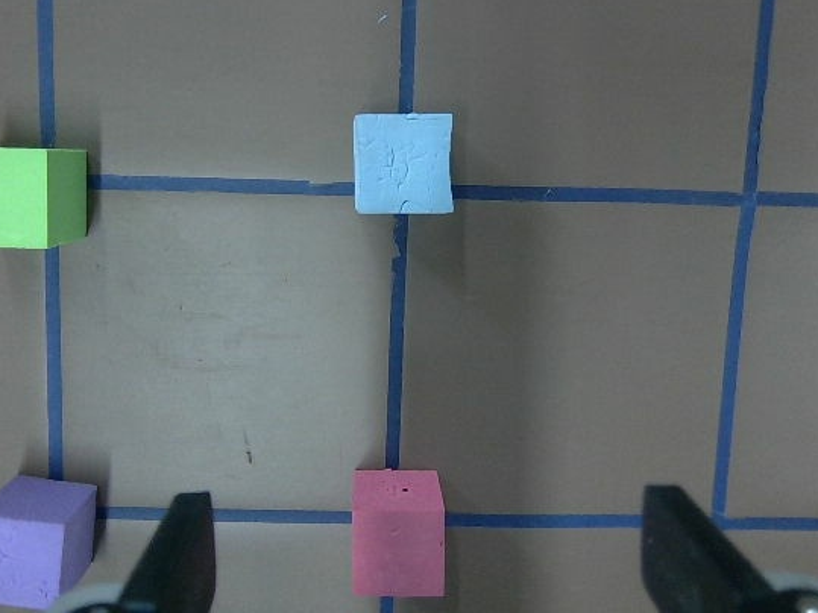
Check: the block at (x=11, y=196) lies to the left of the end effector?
yep
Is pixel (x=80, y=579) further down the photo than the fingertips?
yep
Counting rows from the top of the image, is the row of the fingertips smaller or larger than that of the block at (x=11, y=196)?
larger
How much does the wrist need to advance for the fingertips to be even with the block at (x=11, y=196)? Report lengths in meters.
0.265 m
